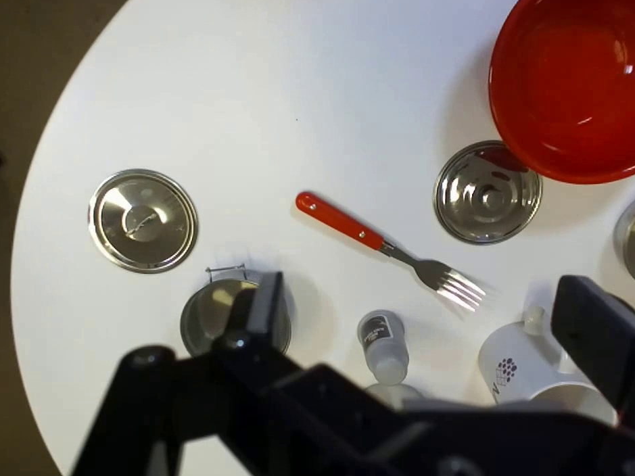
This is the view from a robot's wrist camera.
What distance is the red-handled fork at <387, 246> from the camera at? Reply in plain English.
Its depth is about 452 mm.
What's the distance to the spot at pixel <183, 63> from the camera position? Reply in plain English.
I'd say 417 mm.
Is the spot at pixel <36, 98> located more distant from the camera compared to the spot at pixel <100, 359>?
Yes
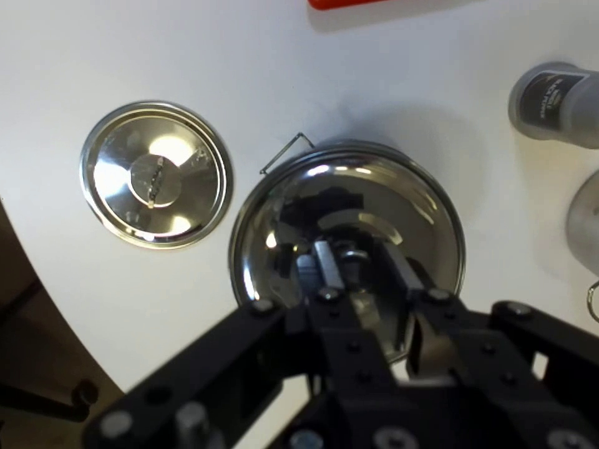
What distance is the small silver lid at <156, 179> from the camera at? Reply in plain English.
Its depth is about 301 mm.
What's the distance to the pepper shaker at <587, 106> from the camera position? Reply in plain English.
I'd say 229 mm.
Is the spot at pixel <166, 284> located more distant from the camera compared to the spot at pixel <73, 108>?
Yes
